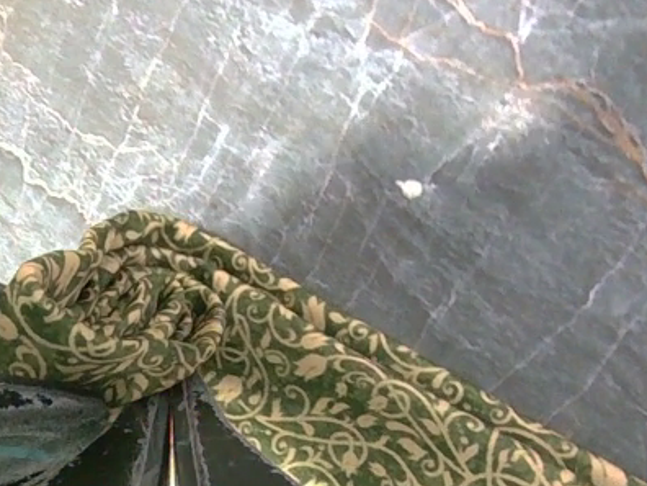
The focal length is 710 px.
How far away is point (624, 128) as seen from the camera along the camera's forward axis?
12.9 centimetres

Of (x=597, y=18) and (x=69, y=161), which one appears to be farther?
(x=69, y=161)

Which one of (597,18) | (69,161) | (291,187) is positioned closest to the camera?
(597,18)

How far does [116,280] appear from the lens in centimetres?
12.7

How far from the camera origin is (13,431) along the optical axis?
8.7 centimetres

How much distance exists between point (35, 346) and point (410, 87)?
0.09m

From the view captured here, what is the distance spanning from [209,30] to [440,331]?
8.4 cm

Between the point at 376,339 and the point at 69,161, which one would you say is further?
the point at 69,161

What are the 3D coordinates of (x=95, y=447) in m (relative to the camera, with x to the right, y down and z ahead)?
(-0.031, 0.028, 0.093)

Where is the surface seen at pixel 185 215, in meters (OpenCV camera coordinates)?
(-0.033, -0.007, 0.165)

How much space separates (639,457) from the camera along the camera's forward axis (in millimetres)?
127

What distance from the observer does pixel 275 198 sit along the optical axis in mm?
156

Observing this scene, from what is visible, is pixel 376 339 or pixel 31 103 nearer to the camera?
pixel 376 339

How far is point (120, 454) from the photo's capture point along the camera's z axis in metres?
0.09

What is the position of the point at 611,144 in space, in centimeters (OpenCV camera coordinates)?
(4.6, -1.6, 13.0)

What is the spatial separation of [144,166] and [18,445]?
0.305ft

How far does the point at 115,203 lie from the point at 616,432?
0.12 metres

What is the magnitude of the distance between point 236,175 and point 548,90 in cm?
6.4

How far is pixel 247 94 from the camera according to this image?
159mm

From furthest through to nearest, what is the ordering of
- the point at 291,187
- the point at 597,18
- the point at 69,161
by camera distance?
the point at 69,161 > the point at 291,187 > the point at 597,18

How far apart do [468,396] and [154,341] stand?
0.06 meters

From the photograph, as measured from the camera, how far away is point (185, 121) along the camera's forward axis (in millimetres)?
165

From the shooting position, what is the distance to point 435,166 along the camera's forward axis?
5.58 inches
